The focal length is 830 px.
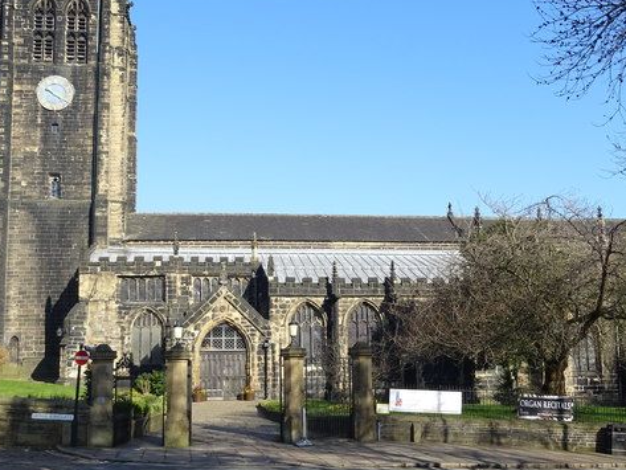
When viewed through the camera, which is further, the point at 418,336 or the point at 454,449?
the point at 418,336

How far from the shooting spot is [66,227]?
4971 centimetres

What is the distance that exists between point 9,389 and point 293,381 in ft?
52.0

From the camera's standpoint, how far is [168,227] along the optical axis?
2136 inches

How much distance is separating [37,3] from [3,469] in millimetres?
42239

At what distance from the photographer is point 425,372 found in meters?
42.2

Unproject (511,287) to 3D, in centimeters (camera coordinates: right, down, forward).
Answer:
(626, 167, 2609)

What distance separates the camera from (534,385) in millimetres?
38223

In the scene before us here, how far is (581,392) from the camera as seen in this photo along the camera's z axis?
42.9 metres

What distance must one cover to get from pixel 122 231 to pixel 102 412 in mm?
31393

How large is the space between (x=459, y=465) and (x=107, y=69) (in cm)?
3954

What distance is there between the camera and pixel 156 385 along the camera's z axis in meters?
35.3

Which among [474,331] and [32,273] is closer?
[474,331]

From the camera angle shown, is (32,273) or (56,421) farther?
(32,273)

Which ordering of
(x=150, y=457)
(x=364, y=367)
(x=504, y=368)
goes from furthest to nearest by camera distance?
(x=504, y=368) → (x=364, y=367) → (x=150, y=457)

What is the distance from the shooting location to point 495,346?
90.1ft

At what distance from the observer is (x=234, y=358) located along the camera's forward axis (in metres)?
42.5

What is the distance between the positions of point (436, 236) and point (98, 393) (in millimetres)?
38610

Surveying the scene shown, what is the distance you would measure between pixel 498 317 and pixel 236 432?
8.97 metres

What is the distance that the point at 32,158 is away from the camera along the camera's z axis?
166 feet

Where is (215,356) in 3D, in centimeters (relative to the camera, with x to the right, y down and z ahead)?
(-495, 618, 4234)

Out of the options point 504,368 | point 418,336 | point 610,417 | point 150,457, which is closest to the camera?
point 150,457

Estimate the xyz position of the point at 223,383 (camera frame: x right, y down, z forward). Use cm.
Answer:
(-455, 753, 4233)
